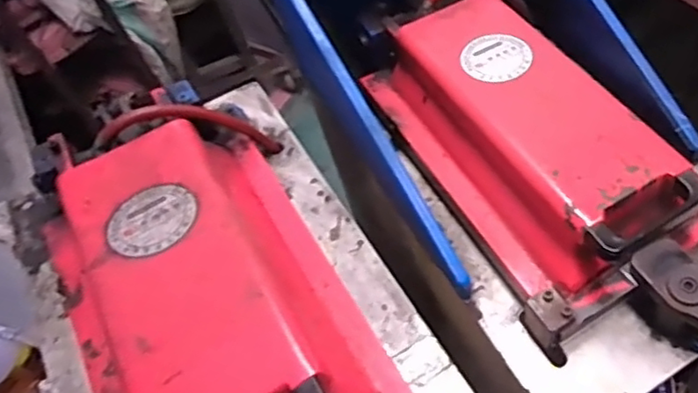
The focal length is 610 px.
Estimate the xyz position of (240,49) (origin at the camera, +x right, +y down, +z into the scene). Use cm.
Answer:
(-33.8, -49.3, 217.2)

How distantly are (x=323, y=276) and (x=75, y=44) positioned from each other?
3.999ft

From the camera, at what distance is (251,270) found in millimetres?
673

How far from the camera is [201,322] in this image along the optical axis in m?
0.643

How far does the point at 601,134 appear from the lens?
66.0 centimetres

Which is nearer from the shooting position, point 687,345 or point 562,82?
point 687,345

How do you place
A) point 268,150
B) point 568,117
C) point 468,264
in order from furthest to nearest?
1. point 268,150
2. point 468,264
3. point 568,117

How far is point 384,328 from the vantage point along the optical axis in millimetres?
743

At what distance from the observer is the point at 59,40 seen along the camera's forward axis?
1.707 m

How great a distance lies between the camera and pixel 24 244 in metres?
0.975

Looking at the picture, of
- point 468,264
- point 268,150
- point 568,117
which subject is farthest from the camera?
point 268,150

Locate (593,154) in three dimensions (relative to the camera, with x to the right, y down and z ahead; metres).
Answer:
(0.279, -0.049, 0.649)

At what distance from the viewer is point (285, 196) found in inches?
35.17

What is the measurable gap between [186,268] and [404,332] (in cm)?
25.3

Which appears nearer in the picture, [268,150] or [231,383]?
[231,383]

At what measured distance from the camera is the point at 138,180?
2.629 ft

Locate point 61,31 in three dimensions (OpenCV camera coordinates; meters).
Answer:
(-0.683, -0.410, 1.711)

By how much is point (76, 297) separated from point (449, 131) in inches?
19.95

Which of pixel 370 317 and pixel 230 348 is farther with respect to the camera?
pixel 370 317

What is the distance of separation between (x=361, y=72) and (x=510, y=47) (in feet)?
0.820

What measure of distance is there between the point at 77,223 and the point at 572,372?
1.928ft

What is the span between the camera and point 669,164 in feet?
2.032

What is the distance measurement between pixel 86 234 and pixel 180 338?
19.9 centimetres
